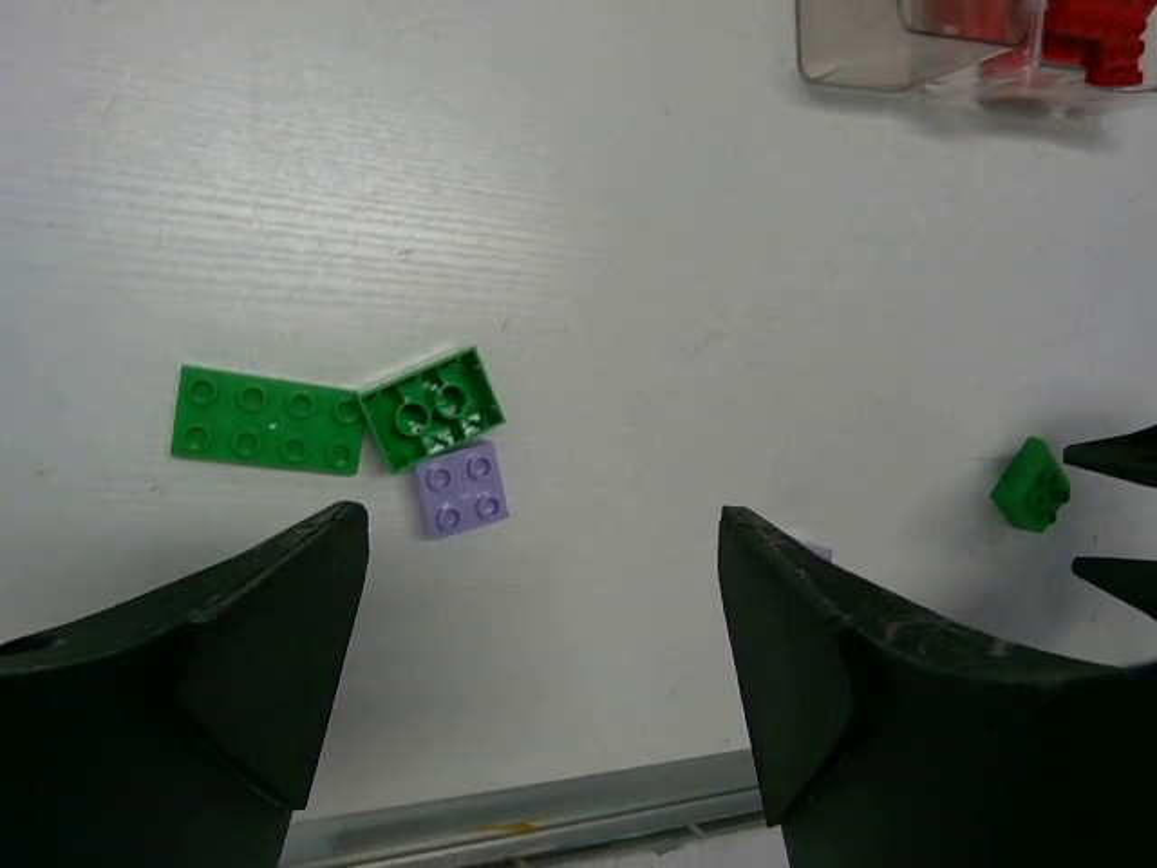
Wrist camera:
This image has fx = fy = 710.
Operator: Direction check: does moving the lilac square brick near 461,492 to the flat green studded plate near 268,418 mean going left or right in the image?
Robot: left
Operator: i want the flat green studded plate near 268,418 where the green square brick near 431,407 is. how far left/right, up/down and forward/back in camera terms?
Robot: 5.5 cm right, 0.5 cm up, 1.5 cm forward
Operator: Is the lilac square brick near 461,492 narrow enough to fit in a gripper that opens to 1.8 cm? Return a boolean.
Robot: false
